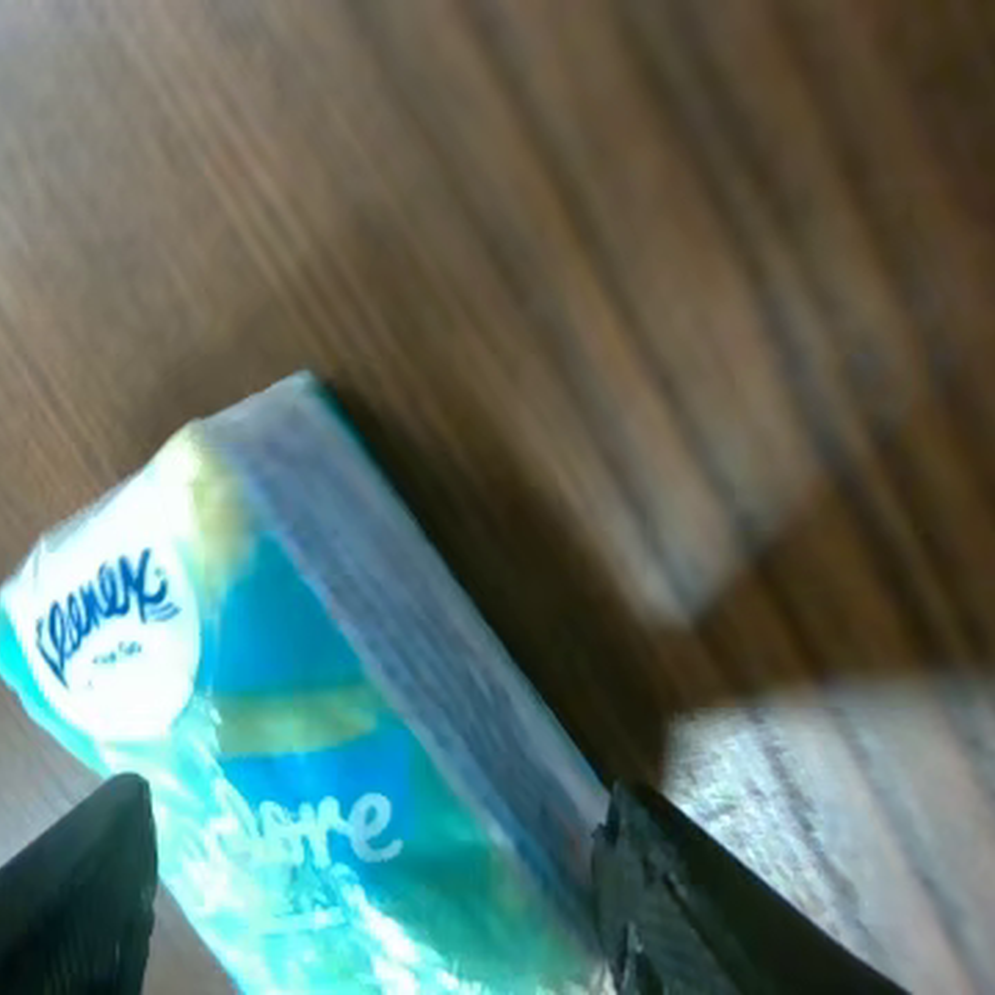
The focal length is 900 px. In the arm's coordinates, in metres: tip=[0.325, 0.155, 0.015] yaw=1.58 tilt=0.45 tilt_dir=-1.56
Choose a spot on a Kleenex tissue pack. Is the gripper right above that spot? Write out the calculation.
Kleenex tissue pack: pixel (236, 637)
Spot straight below the gripper: (371, 823)
Offset right in the image ≈ -0.014 m
Offset up in the image ≈ 0.020 m
Image right, in the arm's axes = (cos(yaw), sin(yaw)) = (cos(1.58), sin(1.58)) = (-0.009, 1.000)
Image up, in the arm's axes = (-sin(yaw), cos(yaw)) = (-1.000, -0.009)
Move = offset right × image right + offset up × image up = -0.014 × (-0.009, 1.000) + 0.020 × (-1.000, -0.009) = (-0.020, -0.014) m
Target = tip + move = (0.325, 0.155) + (-0.020, -0.014) = (0.305, 0.141) m
Distance to move = √((-0.020)² + (-0.014)²) = 0.024 m
Lined up (within 0.02 m)? 0.024 ≥ 0.02, so no
